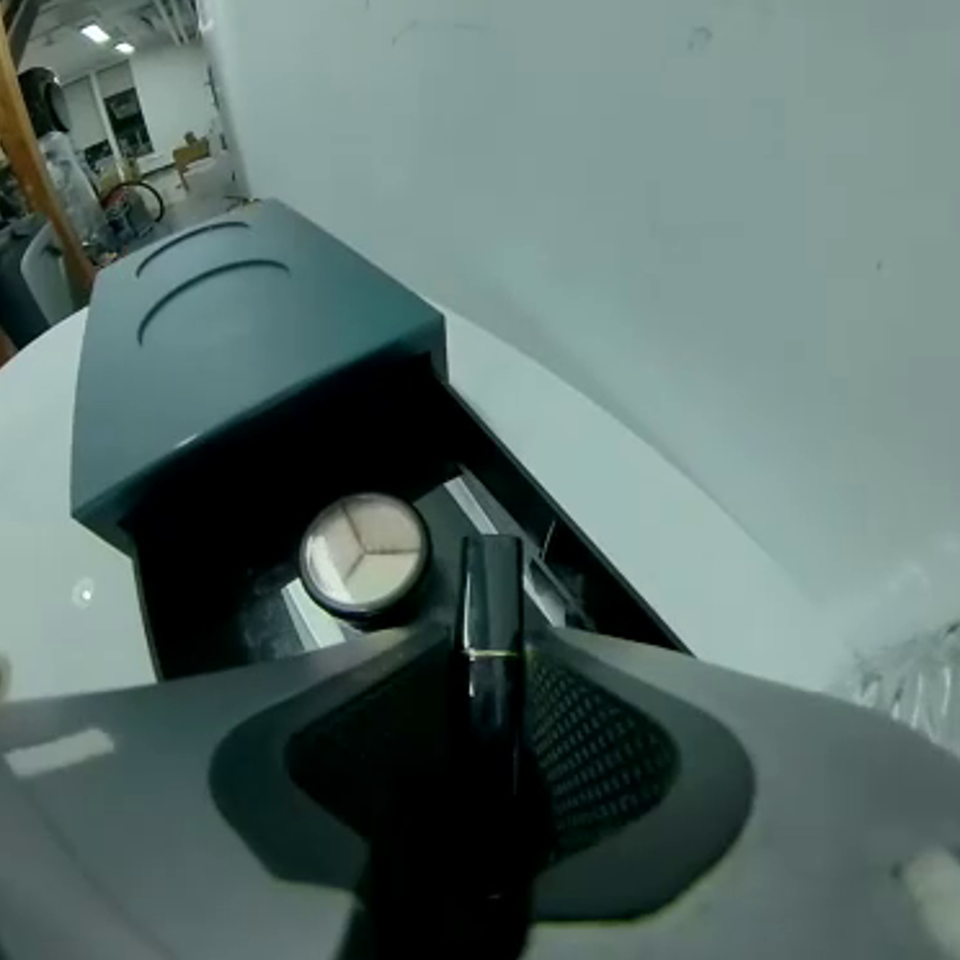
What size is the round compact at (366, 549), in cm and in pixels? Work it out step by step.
True span ~ 4.9 cm
Edges: (326, 611), (400, 499)
Span in pixels = sqrt((400 - 326)**2 + (611 - 499)**2) = 134 px
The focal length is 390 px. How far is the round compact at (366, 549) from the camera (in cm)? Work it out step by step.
Depth = focal length * true span / span in pixels = 390 * 4.9 / 134 = 14.3 cm
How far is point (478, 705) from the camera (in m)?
0.100
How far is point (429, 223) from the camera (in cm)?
28.6
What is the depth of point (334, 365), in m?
0.132
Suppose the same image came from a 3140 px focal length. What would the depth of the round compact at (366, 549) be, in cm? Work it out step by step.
Depth = focal length * true span / span in pixels = 3140 * 4.9 / 134 = 114.8 cm
